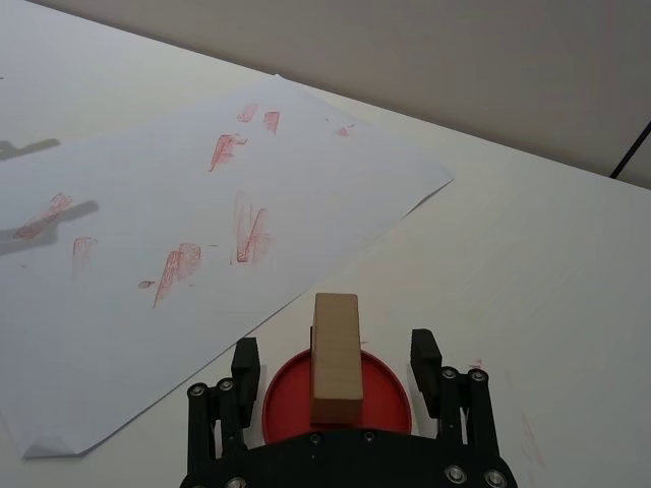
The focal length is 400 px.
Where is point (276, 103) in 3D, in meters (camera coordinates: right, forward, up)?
(-0.047, 0.360, 0.128)

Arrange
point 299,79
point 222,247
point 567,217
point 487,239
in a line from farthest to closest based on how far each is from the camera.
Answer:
point 299,79
point 567,217
point 487,239
point 222,247

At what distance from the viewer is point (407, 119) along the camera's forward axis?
36.0 centimetres

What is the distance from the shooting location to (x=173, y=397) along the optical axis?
18.0cm

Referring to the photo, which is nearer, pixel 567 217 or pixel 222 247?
pixel 222 247

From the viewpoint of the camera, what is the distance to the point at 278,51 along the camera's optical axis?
385 mm

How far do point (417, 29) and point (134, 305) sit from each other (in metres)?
0.296

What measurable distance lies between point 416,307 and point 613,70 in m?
0.240

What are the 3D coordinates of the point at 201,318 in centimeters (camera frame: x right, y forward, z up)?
(-6.6, 20.9, -3.9)

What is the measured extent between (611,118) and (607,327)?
7.10 inches

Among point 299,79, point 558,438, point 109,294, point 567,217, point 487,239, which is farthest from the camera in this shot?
point 299,79

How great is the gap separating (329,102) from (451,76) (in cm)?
10.9

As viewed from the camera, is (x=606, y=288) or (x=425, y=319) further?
(x=606, y=288)

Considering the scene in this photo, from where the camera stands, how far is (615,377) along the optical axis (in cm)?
20.7

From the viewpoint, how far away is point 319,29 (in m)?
0.357

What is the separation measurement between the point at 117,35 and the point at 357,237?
1.220 feet

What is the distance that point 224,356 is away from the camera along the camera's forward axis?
19.6 centimetres

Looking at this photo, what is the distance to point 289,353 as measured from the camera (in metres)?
0.200

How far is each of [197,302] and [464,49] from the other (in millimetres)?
283

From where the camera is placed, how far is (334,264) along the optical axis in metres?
0.243

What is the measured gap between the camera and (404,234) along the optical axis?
265 millimetres

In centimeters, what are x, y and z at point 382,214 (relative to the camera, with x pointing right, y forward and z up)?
(3.8, 27.6, 2.1)

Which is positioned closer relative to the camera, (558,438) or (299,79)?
(558,438)
